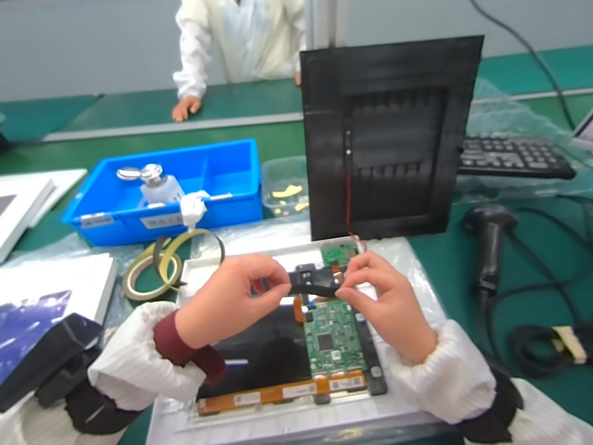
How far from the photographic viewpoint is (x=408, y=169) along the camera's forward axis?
1.356ft

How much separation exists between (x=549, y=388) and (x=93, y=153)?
60.53 inches

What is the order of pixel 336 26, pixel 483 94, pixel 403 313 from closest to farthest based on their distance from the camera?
pixel 403 313 → pixel 336 26 → pixel 483 94

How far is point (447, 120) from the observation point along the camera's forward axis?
37.8 centimetres

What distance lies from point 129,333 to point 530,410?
36.0cm

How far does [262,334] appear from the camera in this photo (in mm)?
1135

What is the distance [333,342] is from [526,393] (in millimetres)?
199

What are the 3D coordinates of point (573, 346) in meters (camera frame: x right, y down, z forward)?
(0.346, 0.155, 0.317)

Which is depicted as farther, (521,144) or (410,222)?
(521,144)

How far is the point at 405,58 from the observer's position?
33.5cm

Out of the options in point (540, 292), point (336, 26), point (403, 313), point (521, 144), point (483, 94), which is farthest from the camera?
point (483, 94)

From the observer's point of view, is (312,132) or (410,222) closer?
(312,132)

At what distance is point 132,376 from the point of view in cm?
18.6

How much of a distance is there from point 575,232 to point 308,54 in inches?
20.83

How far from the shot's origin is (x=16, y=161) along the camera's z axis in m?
0.879

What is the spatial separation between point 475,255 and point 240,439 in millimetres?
413

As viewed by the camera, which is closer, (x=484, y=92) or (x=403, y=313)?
(x=403, y=313)

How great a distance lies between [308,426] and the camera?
0.949 feet

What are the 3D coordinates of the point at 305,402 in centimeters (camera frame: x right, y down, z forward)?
(1.1, 21.9, 31.0)

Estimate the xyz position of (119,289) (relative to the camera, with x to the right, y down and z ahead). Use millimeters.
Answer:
(-301, 114, 435)

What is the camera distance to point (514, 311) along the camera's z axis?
0.369 m

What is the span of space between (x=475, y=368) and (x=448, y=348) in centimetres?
2.6

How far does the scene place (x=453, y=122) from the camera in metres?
0.381
